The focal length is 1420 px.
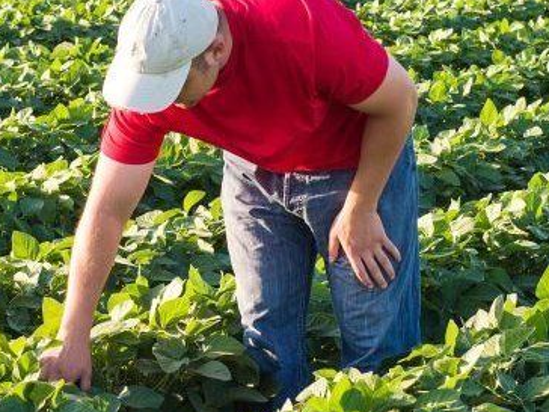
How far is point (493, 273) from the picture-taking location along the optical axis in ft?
17.8

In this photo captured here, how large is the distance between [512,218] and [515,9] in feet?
28.0

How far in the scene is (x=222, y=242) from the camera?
572 cm

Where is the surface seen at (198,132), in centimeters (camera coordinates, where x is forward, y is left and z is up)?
(378, 20, 20)

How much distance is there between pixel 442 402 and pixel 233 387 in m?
0.95

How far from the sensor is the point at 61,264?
197 inches

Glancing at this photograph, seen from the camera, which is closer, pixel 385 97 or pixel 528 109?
pixel 385 97

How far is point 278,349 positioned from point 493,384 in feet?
2.21

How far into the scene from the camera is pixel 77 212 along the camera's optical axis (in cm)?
646

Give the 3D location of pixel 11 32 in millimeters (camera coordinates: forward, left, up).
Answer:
(11790, 2188, 1441)

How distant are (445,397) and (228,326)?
1001 millimetres

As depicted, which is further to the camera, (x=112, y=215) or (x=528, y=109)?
(x=528, y=109)

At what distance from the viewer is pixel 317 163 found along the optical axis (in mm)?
3974

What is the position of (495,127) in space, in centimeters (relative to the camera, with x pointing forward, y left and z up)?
(765, -116, 41)

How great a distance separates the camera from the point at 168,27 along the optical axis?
3.20m

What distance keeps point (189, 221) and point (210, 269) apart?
1.01ft

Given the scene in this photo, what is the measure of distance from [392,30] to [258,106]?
8.48m

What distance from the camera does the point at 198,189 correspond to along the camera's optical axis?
742 cm

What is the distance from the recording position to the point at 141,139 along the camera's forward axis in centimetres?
359

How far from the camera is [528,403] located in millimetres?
3990
